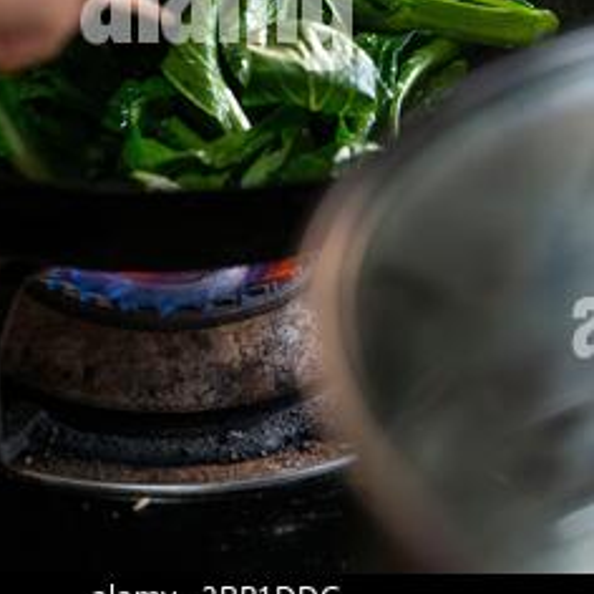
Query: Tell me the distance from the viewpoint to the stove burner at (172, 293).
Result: 89.6 centimetres
